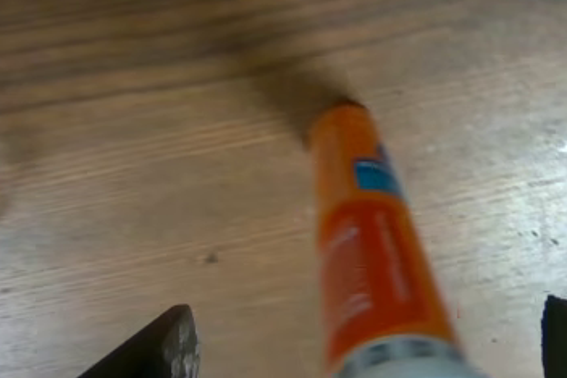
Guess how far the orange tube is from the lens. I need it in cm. 9.9 centimetres
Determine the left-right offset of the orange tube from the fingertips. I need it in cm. right 0.6 centimetres
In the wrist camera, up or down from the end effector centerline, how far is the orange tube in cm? up 0.4 centimetres
